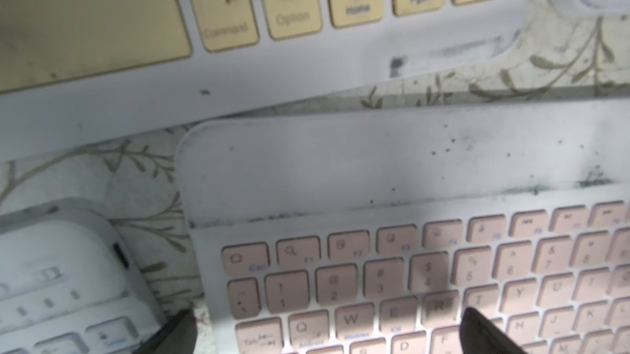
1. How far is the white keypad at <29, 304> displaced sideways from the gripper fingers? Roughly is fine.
left by 4 in
